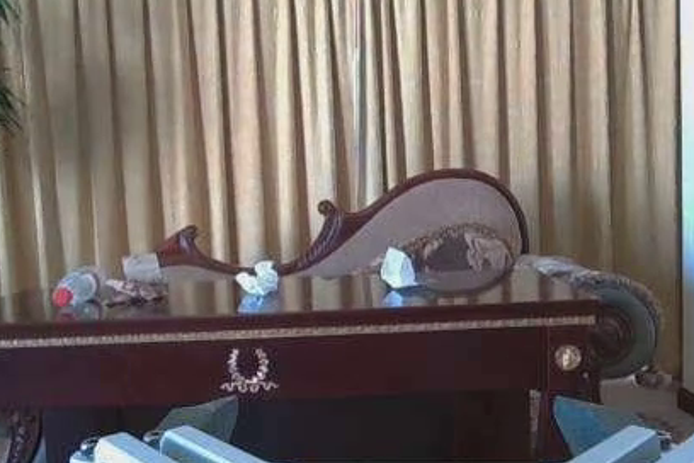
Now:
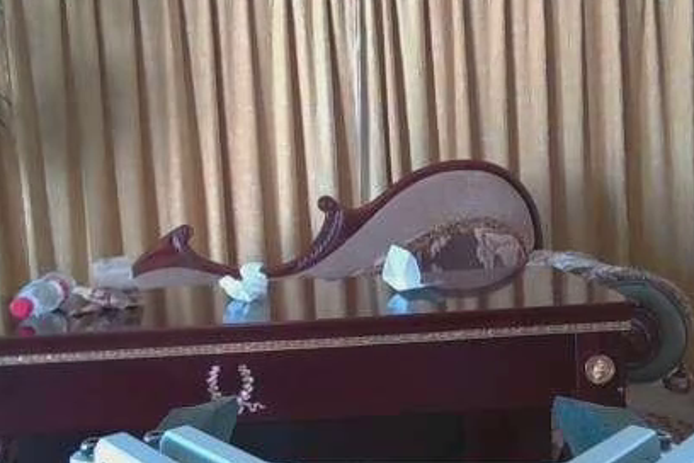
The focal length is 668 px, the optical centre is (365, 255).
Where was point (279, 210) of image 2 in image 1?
[280, 213]
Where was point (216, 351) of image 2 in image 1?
[237, 337]
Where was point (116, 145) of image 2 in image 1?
[125, 148]
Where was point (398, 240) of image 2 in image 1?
[394, 243]
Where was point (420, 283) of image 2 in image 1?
[414, 281]
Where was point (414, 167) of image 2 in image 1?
[409, 175]
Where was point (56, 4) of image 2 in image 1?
[71, 13]
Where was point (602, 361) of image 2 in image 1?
[570, 350]
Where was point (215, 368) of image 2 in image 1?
[235, 351]
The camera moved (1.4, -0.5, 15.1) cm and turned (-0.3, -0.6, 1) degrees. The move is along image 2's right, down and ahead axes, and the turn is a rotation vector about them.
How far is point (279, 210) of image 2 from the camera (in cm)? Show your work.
In image 1: (280, 213)
Lens distortion: small
Without the rotation = (280, 213) rotated by (0.3, 0.6, -1) degrees = (286, 211)
Parallax in x = 286 - 279 = 7 px, too small to triangulate
Depth ≈ 309.5 cm
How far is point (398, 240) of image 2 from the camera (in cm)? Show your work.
In image 1: (394, 243)
Lens distortion: small
Without the rotation = (394, 243) rotated by (0.3, 0.6, -1) degrees = (401, 239)
Parallax in x = 401 - 398 = 3 px, too small to triangulate
Depth ≈ 246.9 cm
